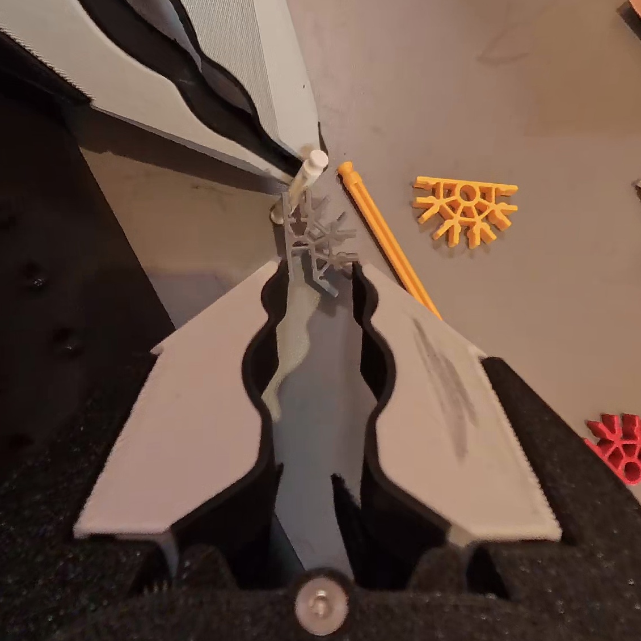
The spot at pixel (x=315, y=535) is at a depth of 15.2 cm.
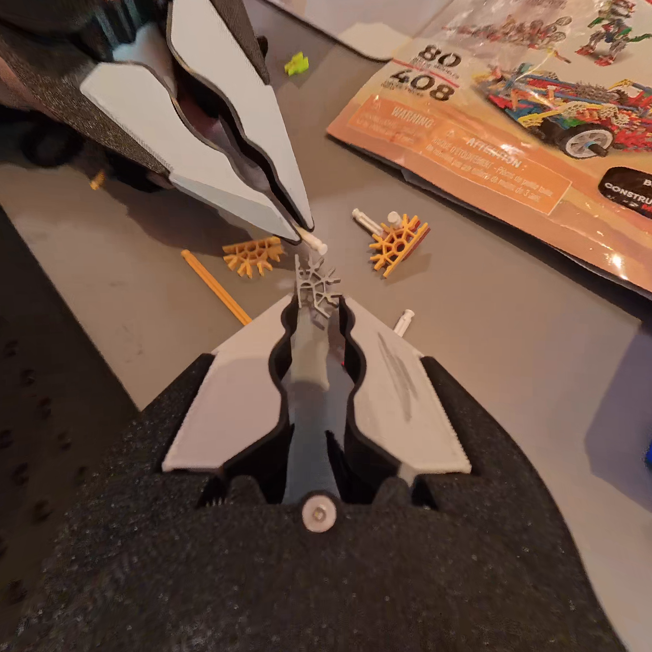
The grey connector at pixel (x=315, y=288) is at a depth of 15.7 cm.
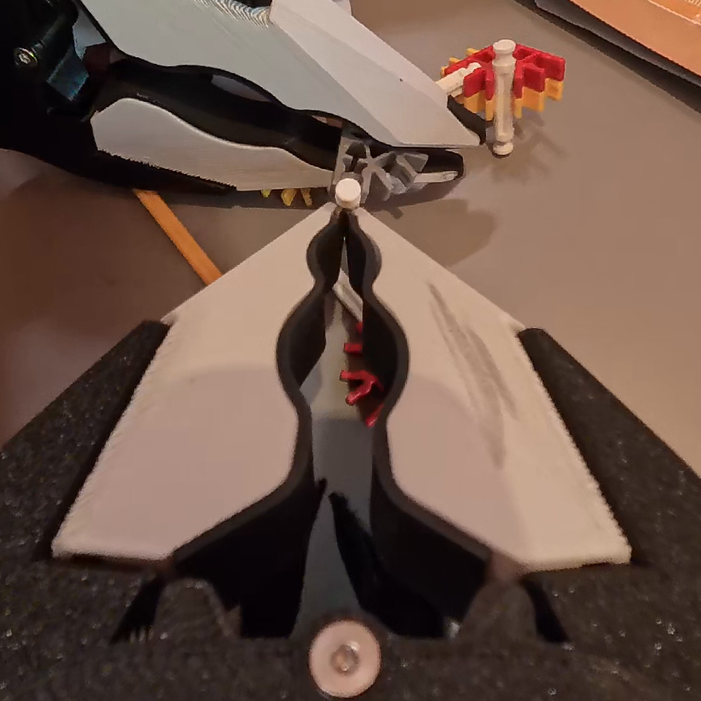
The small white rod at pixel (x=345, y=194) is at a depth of 13.7 cm.
